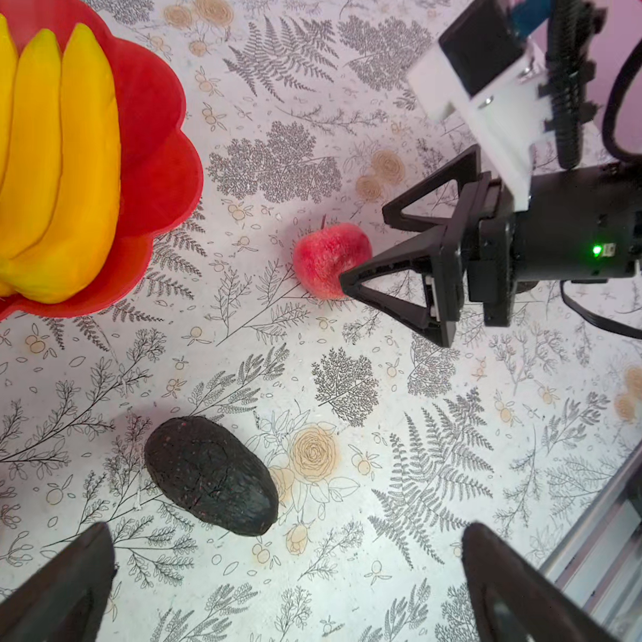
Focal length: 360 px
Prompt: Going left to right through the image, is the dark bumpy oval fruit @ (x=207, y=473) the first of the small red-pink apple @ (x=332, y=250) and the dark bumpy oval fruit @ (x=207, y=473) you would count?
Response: yes

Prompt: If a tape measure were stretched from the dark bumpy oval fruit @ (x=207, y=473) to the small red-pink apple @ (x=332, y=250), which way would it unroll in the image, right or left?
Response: right

